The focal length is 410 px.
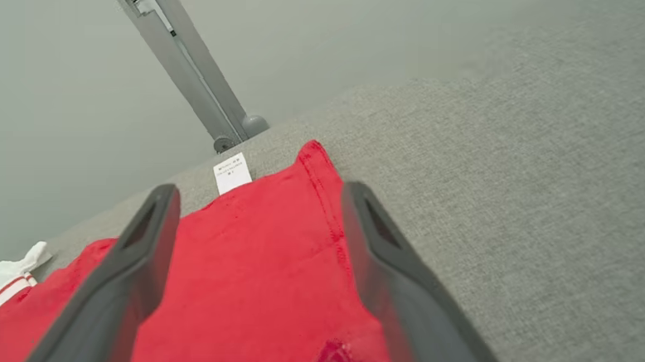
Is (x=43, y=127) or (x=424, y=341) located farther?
(x=43, y=127)

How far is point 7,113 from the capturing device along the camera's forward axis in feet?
1.574

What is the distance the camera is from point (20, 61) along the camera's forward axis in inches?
17.49

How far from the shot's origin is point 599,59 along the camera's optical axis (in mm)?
265

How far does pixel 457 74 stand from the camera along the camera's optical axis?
12.06 inches

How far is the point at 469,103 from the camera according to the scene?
0.902 feet

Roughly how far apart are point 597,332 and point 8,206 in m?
0.709

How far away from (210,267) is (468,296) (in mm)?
140

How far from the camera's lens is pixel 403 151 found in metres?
0.262

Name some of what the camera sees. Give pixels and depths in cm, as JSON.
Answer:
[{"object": "grey rail", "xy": [147, 6], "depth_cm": 43.4}, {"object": "red hem", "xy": [328, 229], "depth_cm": 22.5}]

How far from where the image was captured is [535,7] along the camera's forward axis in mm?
340

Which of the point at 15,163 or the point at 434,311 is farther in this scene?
the point at 15,163

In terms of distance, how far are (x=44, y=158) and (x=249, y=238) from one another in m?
0.452

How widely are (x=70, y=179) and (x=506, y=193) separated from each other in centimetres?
56.6

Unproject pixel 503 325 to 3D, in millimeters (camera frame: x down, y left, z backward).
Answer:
(54, -66, -168)

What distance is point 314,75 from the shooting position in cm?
50.8

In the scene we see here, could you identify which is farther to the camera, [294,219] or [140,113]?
[140,113]

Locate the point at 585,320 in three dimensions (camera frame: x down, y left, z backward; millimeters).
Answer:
(49, -91, -162)
